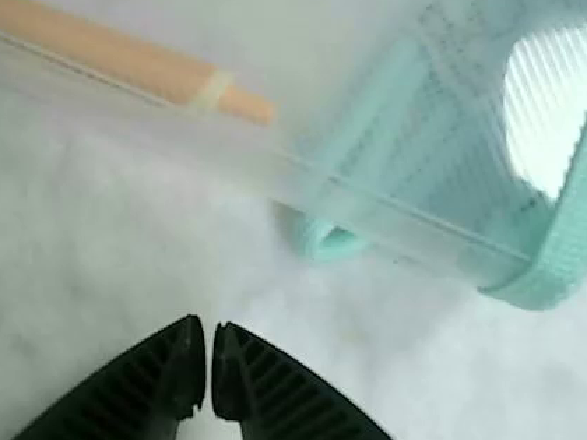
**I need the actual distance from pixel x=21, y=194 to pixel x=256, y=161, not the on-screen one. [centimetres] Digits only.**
6.7

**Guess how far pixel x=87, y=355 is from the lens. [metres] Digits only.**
0.169

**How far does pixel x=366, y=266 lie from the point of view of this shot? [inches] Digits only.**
7.3

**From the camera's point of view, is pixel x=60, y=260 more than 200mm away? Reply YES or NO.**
NO.

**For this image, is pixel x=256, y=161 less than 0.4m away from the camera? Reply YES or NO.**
YES.

